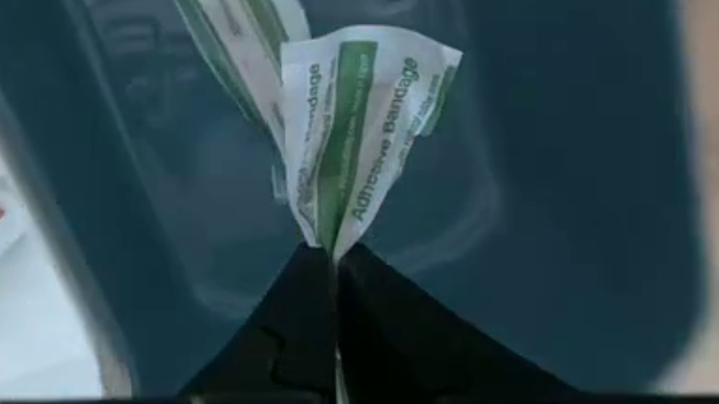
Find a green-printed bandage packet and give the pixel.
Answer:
[359, 123]

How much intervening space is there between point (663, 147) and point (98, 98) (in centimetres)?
14.8

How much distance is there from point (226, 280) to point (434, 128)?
0.280 feet

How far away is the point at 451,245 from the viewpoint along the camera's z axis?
0.216 meters

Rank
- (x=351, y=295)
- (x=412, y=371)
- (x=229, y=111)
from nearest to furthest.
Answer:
(x=412, y=371) < (x=351, y=295) < (x=229, y=111)

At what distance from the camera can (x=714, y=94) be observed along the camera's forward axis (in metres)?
0.224

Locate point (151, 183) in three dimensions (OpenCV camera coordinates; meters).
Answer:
(-0.066, -0.006, 0.186)

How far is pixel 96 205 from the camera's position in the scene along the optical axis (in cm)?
15.9

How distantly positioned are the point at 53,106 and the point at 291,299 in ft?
0.342

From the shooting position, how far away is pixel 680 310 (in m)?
0.158

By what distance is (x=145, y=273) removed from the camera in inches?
7.10

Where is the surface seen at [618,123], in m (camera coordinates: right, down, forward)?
(0.061, -0.019, 0.155)

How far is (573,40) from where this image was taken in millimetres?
156

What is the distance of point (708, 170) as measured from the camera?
235mm

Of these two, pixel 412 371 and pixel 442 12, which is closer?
pixel 412 371

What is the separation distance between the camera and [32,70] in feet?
0.468

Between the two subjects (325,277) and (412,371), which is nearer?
(412,371)

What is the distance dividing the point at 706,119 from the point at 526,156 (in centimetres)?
7.5
